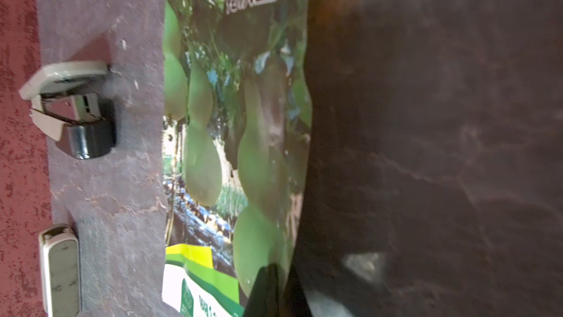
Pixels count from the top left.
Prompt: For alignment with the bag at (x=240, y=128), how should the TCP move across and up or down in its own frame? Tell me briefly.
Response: Go 0.014m to the left and 0.043m up.

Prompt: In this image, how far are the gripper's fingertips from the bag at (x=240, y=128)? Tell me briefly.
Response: The bag at (x=240, y=128) is 0.054m away.

